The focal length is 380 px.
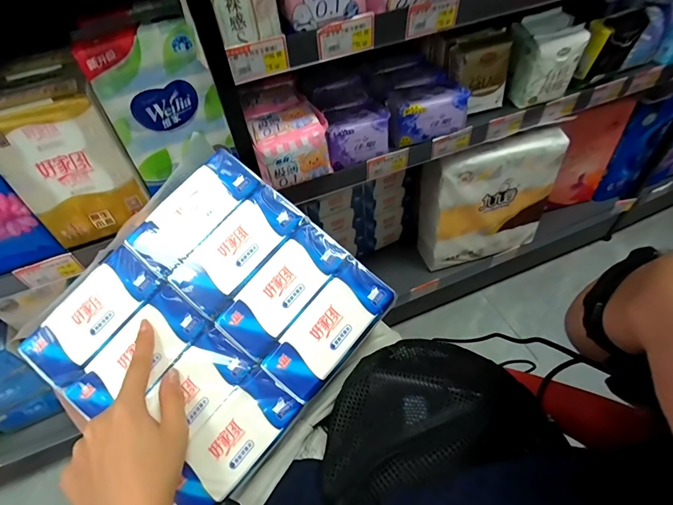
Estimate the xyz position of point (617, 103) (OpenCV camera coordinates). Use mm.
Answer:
(572, -304, 779)

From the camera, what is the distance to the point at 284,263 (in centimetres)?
36.2

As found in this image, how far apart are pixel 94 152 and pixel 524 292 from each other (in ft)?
3.232

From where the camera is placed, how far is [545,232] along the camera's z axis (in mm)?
1031

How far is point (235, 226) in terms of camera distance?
366 mm

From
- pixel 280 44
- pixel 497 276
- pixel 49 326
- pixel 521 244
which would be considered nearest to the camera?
pixel 49 326

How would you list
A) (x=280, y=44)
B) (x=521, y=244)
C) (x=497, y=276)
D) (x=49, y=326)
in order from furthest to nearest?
1. (x=497, y=276)
2. (x=521, y=244)
3. (x=280, y=44)
4. (x=49, y=326)

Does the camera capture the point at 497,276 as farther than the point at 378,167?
Yes

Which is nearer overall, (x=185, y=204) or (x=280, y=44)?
(x=185, y=204)

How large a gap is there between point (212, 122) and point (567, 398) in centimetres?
54.3

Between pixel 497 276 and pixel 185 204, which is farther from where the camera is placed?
pixel 497 276

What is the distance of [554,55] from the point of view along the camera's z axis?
2.047 feet

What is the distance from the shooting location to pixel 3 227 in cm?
47.8

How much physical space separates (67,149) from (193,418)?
357 millimetres

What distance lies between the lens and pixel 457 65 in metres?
0.634

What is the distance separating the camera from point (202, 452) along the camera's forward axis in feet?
1.072

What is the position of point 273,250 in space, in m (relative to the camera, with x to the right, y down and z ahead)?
(-0.060, -0.002, 0.364)

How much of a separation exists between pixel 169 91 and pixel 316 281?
12.61 inches

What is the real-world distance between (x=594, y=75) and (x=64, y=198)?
904 mm

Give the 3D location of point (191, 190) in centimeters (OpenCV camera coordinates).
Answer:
(-14.1, -6.0, 37.4)

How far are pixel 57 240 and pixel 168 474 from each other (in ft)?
1.309

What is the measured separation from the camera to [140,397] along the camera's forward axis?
0.296 meters

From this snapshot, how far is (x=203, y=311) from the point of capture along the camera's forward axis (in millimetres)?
351
